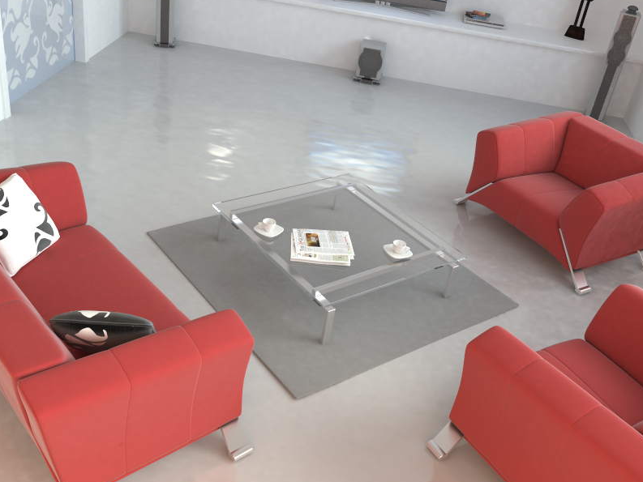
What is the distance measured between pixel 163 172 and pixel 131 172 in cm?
23

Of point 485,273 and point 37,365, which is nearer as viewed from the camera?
point 37,365

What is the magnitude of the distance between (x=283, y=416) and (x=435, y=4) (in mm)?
5677

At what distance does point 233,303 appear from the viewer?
4.11 meters

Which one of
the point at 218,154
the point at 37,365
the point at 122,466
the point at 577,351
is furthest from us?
the point at 218,154

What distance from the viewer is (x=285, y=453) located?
10.7ft

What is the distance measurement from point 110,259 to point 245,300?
847 millimetres

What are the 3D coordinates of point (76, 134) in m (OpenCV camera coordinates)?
(-1.95, -0.85, 5.69)

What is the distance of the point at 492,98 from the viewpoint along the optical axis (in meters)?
7.73

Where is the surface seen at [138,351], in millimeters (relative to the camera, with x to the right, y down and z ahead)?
(-681, 413, 2660)

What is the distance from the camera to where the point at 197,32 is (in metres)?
7.94

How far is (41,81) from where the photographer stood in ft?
21.2

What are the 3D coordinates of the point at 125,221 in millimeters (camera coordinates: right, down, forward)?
(-1290, -128, 4704)

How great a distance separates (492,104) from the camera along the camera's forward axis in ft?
24.9

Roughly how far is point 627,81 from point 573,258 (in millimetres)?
3740

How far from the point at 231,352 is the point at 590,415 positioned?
1.39 metres

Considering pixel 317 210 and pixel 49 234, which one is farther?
pixel 317 210

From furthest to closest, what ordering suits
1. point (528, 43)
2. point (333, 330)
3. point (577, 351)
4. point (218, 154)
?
point (528, 43) → point (218, 154) → point (333, 330) → point (577, 351)

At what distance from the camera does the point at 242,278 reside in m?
4.33

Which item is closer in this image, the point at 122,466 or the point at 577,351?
the point at 122,466

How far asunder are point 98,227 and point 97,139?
1.32 meters

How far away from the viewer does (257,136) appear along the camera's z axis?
6.11 m

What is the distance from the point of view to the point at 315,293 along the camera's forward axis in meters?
3.82
